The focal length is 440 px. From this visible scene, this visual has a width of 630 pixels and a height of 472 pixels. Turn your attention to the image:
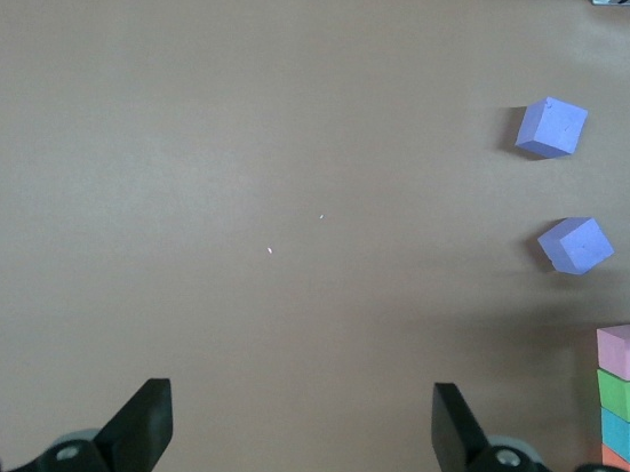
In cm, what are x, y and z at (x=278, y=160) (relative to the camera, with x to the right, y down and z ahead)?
(-5.3, -11.0, 64.7)

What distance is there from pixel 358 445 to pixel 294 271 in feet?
0.926

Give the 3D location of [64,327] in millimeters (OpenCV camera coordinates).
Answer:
(-366, 134, 656)

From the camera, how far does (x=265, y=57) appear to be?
64.1 cm

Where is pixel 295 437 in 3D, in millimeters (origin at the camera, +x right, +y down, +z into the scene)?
(-29, 303, 665)

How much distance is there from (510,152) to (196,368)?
56.6 centimetres

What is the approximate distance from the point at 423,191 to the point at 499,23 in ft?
0.891

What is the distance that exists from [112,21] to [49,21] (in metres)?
0.088

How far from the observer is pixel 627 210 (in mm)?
652

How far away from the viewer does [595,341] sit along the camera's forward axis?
25.99 inches

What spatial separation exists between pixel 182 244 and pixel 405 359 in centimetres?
37.2

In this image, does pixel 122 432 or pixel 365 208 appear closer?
pixel 122 432

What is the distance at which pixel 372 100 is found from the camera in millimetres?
644

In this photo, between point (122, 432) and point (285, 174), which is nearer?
point (122, 432)

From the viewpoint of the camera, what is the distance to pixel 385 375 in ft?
2.167

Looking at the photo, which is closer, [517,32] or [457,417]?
[457,417]

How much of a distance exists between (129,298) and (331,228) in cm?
31.2

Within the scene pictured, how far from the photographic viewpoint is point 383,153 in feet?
2.123

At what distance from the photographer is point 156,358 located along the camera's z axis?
0.659 metres

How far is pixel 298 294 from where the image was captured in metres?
0.655

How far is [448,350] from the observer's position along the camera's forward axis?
65.9 cm
